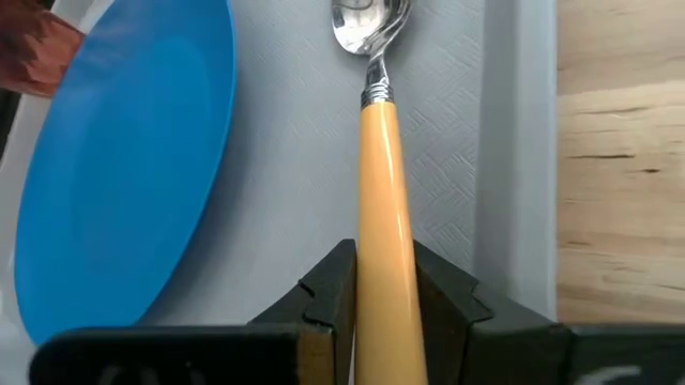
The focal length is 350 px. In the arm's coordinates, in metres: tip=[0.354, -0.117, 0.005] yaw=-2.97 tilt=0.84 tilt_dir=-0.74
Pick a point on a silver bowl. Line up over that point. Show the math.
Silver bowl: pixel (367, 24)
Where the gripper would land: (401, 255)
Gap right in the image ≈ -0.007 m
Gap up in the image ≈ 0.093 m
Image right, in the arm's axes = (cos(yaw), sin(yaw)) = (cos(-2.97), sin(-2.97)) = (-0.985, -0.171)
Image up, in the arm's axes = (-sin(yaw), cos(yaw)) = (0.171, -0.985)
Move = gap right * image right + gap up * image up = -0.007 * (-0.985, -0.171) + 0.093 * (0.171, -0.985) = (0.023, -0.090) m
Target = tip + move = (0.354, -0.117) + (0.023, -0.090) = (0.377, -0.207) m
Distance to move = sqrt(0.023^2 + (-0.090)^2) = 0.093 m
Lined up already (within 0.02 m)? 0.093 >= 0.02, so no
